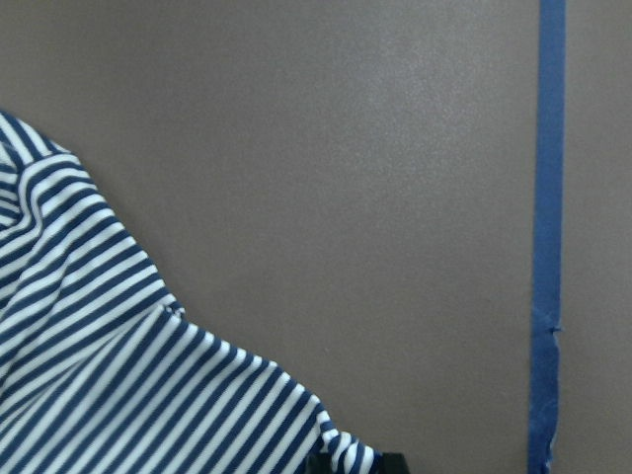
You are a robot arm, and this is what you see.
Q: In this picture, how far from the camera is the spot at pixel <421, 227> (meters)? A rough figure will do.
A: 0.17 m.
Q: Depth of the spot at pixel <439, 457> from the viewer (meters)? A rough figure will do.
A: 0.16 m.
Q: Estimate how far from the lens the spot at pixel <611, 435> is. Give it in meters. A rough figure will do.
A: 0.16 m.
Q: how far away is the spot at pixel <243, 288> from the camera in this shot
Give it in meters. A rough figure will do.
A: 0.16 m.
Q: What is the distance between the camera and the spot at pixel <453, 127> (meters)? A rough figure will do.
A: 0.17 m.
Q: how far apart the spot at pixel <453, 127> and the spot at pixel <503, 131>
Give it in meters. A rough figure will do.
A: 0.02 m.
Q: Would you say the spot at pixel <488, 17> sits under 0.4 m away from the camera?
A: Yep.
